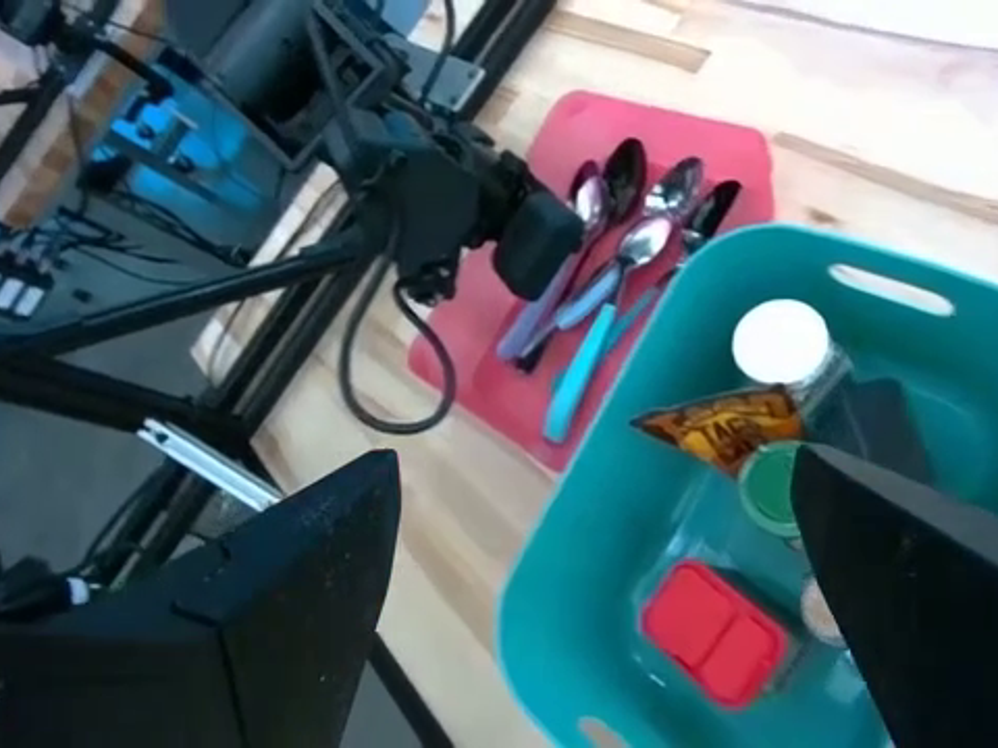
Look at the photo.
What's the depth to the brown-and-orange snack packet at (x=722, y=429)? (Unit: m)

0.364 metres

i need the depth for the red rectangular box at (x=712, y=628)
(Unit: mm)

333 millimetres

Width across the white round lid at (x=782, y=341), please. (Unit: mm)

47 millimetres

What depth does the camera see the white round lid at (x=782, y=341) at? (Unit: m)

0.335 metres

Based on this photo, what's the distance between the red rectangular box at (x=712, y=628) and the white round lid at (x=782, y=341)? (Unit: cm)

14.6 centimetres

